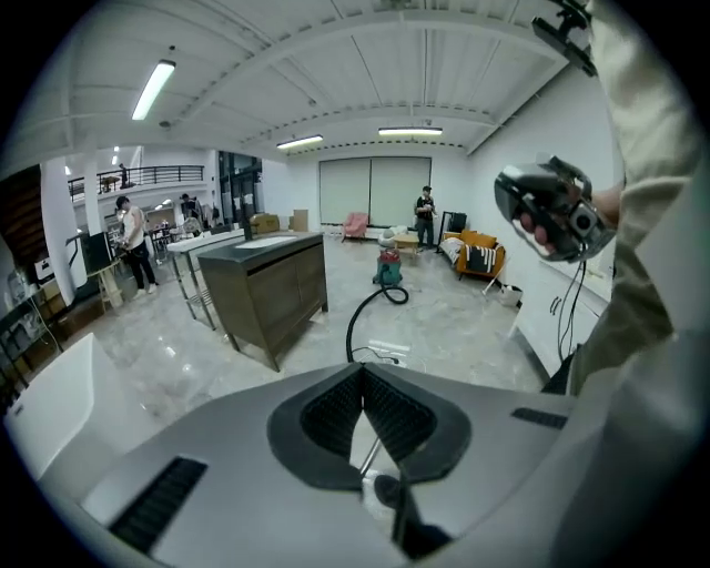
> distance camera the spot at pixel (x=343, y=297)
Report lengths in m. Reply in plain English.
From the viewpoint of this photo, the spot at pixel (x=343, y=297) is 1.90 m away.
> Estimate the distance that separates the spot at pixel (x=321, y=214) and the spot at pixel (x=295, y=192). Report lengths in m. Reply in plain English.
The segment joining the spot at pixel (x=321, y=214) and the spot at pixel (x=295, y=192) has a length of 1.24 m.
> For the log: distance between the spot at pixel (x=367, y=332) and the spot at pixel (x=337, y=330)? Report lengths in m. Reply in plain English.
The spot at pixel (x=367, y=332) and the spot at pixel (x=337, y=330) are 0.25 m apart.
